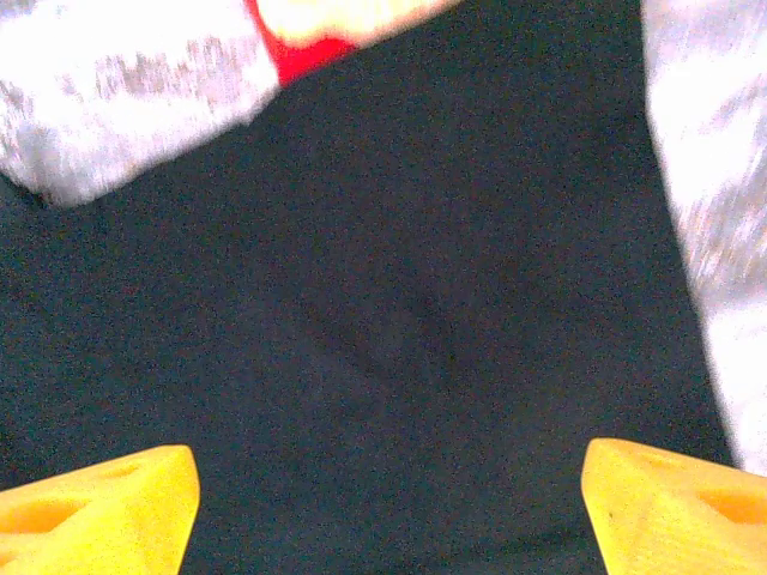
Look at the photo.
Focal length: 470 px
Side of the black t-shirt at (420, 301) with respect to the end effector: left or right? right
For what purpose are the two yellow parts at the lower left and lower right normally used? Gripping objects
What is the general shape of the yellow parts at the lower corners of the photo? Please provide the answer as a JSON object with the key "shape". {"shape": "tapered"}
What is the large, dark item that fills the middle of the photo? A piece of dark fabric
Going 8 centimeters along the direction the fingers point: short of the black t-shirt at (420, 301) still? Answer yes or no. yes
